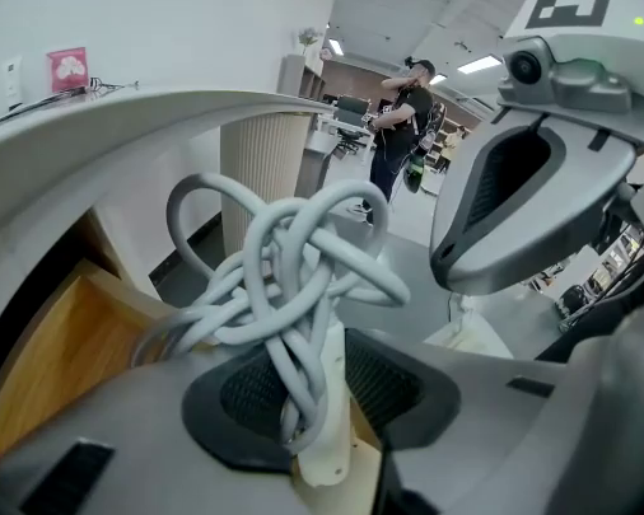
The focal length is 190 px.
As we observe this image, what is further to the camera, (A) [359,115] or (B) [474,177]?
(A) [359,115]

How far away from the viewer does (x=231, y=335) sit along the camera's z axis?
77mm

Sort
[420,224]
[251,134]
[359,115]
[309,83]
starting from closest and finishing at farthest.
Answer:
[251,134]
[309,83]
[420,224]
[359,115]

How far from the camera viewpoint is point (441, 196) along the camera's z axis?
0.325 feet

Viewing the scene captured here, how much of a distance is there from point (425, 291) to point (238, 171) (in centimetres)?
121.3

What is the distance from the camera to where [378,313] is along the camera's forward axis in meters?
0.969

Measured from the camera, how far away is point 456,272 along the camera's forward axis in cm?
7.2

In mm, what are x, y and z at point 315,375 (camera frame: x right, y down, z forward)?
(-3, 59, 88)

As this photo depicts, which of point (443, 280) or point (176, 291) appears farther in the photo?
point (176, 291)

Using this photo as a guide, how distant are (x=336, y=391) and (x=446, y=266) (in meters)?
0.093

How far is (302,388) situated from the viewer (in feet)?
0.291

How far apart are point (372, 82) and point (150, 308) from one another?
539.8 cm

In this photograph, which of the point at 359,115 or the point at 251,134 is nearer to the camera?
the point at 251,134

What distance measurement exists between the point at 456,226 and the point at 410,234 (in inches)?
83.14

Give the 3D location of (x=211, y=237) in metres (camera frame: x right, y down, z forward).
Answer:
(-0.582, -0.100, 0.924)

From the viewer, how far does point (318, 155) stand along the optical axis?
1.252 meters

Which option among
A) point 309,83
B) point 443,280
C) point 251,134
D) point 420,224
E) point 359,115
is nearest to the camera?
point 443,280

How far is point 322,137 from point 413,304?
1.621 metres

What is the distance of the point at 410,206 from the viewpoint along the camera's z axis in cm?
249.3

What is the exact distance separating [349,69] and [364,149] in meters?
2.164

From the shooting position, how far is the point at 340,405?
107mm

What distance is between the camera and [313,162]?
128.7 cm

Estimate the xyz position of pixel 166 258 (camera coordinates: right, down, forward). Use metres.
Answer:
(-0.666, 0.019, 0.686)
